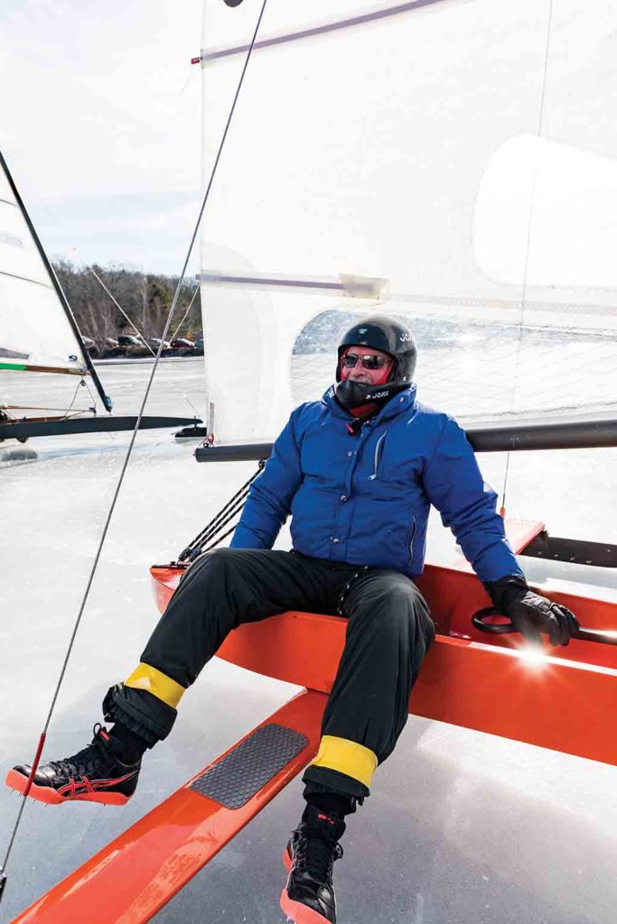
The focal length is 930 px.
Of the black face mask at [367, 393] and the yellow pant cuff at [346, 759], the lower depth value goes to the yellow pant cuff.
The black glove at [532, 611] sits 2.13m from the camera.
Relative to the camera, the black boot at [82, 774] sits at a depth of 1.92m.
The real-world distance between the black glove at [532, 611] and the yellow pant cuff at [346, 759] is approximately 0.60m.
The front-to-back separation from the black helmet at [387, 344] back to point [552, 187] is 0.41m.
Point [446, 280] appears at a camera distance of 3.20m.
